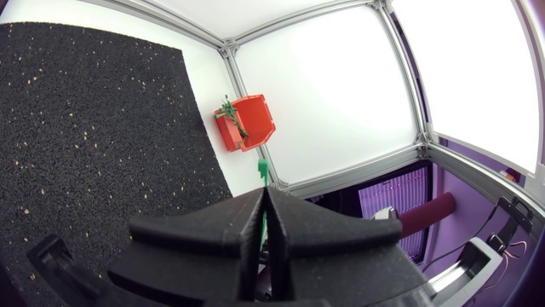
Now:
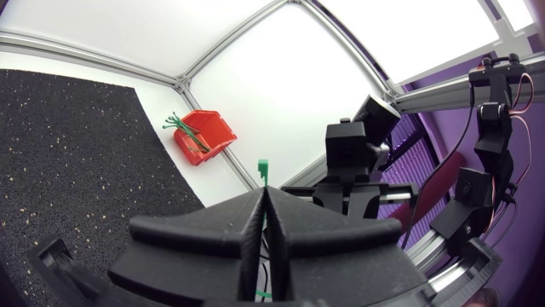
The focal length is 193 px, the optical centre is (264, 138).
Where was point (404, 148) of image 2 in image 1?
[407, 170]
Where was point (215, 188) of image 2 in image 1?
[242, 178]
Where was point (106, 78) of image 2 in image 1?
[150, 34]
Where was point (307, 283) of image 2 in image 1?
on the gripper
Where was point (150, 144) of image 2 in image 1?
[193, 129]
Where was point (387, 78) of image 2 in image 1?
[428, 121]
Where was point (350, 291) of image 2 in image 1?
on the gripper
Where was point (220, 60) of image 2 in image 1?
[276, 36]
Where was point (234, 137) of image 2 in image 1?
[273, 127]
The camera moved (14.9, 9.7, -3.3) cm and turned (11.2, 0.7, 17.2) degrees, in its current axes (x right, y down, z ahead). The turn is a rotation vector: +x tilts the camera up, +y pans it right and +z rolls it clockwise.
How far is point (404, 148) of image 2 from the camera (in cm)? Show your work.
In image 1: (407, 170)
Lens distortion: too large to triangulate
Estimated depth ≈ 218.0 cm
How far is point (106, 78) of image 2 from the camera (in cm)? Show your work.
In image 1: (150, 34)
Lens distortion: too large to triangulate
Estimated depth ≈ 43.0 cm
